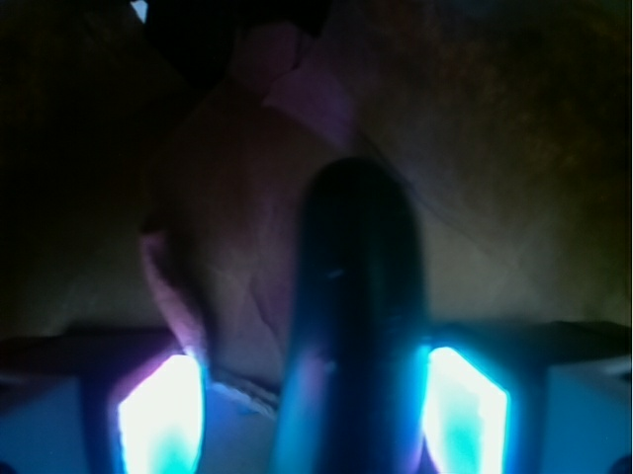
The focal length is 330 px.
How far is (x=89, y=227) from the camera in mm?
67

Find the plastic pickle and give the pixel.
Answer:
(362, 296)
